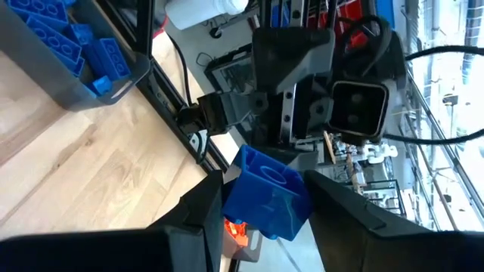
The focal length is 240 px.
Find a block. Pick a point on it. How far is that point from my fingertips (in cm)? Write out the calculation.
Where the fingertips would meet: pixel (267, 178), depth ≈ 10.9 cm
Block: pixel (265, 193), depth ≈ 9.3 cm
Forward = object depth − fingertip depth = 9.3 − 10.9 = -1.6 cm
Right of the fingertips ≈ -0.2 cm
Down from the fingertips ≈ 0.3 cm
Straight-line distance = √(forward² + right² + down²) = √((-1.6)² + (-0.2)² + 0.3²) = 1.6 cm
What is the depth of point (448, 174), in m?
4.272
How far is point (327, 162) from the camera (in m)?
3.754
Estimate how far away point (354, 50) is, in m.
0.253
